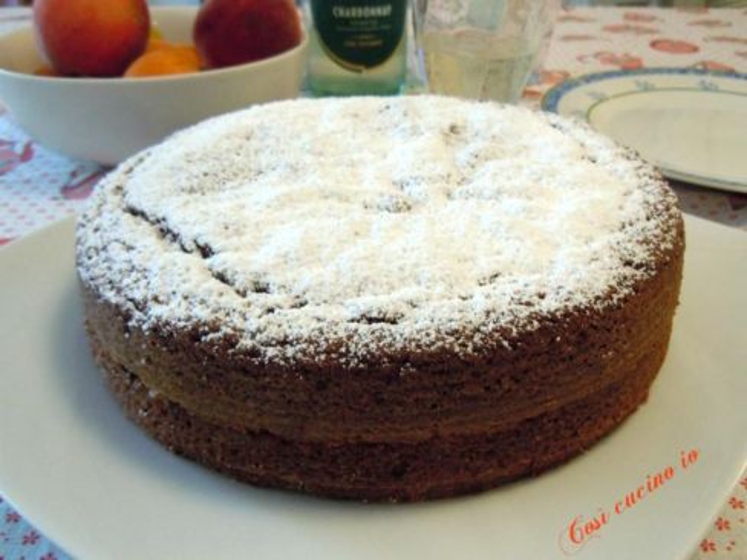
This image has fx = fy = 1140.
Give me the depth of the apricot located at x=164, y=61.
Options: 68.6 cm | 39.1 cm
68.6 cm

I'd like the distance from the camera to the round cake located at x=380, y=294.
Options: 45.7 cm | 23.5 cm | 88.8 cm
45.7 cm

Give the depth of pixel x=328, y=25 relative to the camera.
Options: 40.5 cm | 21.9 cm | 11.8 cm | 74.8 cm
74.8 cm

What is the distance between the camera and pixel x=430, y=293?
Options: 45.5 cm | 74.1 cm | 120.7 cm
45.5 cm

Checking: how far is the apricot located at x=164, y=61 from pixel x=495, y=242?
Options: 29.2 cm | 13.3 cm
29.2 cm

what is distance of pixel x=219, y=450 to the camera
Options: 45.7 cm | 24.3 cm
45.7 cm

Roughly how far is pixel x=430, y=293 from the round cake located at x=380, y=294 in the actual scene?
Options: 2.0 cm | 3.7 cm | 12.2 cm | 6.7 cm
2.0 cm

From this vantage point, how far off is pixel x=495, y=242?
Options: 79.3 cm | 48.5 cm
48.5 cm

